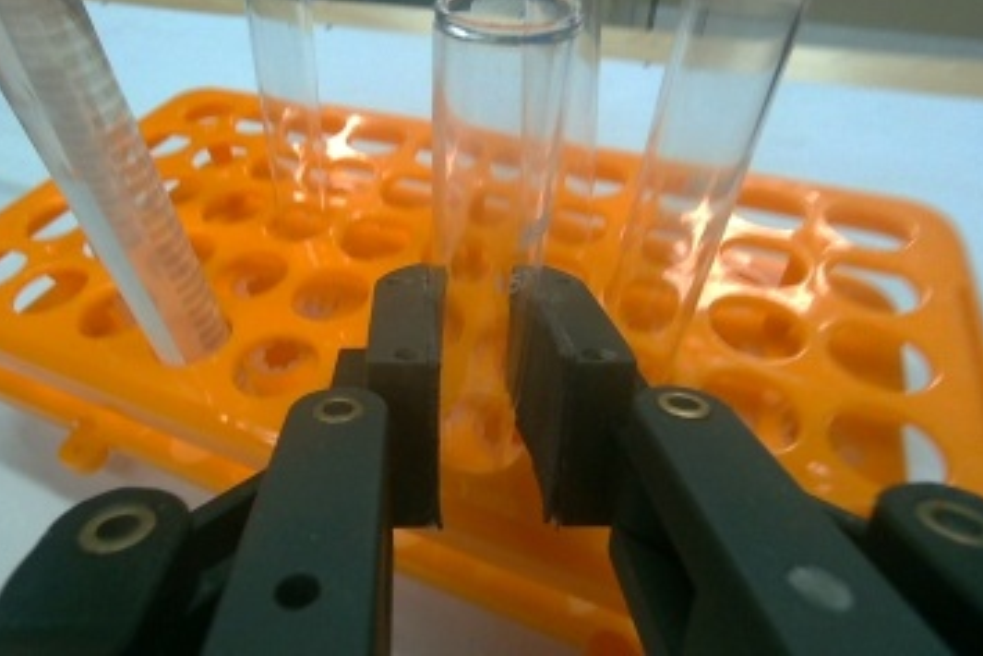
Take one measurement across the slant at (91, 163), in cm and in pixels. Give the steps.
Actual size ≈ 1.6 cm
Endpoints: (56, 184), (140, 135)
Size in the image = √((140 - 56)² + (184 - 135)²) = 97 px
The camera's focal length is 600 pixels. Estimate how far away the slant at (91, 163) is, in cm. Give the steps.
Distance from the camera = focal length × actual size / size in the image = 600 × 1.6 / 97 = 9.9 cm
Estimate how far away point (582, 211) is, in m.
0.15
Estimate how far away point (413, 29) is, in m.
0.43
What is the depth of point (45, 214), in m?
0.17
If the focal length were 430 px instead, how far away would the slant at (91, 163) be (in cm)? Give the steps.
Distance from the camera = focal length × actual size / size in the image = 430 × 1.6 / 97 = 7.1 cm
